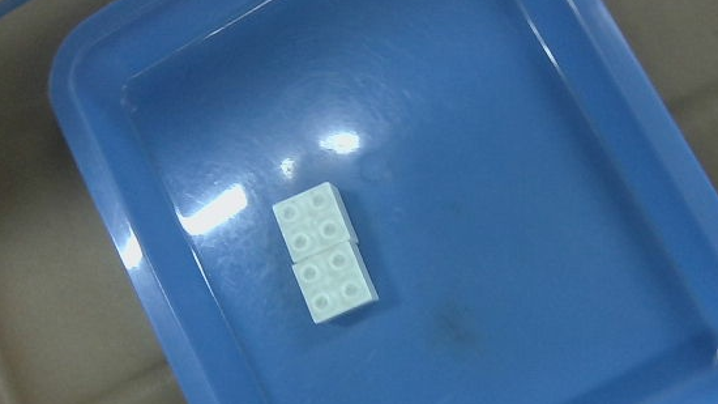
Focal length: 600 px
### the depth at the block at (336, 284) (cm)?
29.8cm or so.

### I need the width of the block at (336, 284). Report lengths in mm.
Roughly 34mm.

